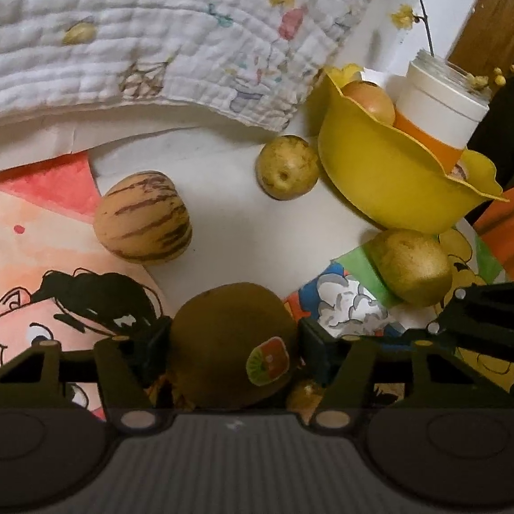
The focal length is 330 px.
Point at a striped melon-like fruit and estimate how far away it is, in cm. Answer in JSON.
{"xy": [143, 217], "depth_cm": 16.1}
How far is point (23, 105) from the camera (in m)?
0.13
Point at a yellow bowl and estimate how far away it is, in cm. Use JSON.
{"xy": [389, 174], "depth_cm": 23.9}
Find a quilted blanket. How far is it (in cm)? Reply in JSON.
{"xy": [99, 23], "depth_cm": 12.6}
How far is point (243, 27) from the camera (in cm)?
17.4
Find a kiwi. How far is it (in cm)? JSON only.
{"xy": [233, 347], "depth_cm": 12.3}
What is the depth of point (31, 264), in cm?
16.4
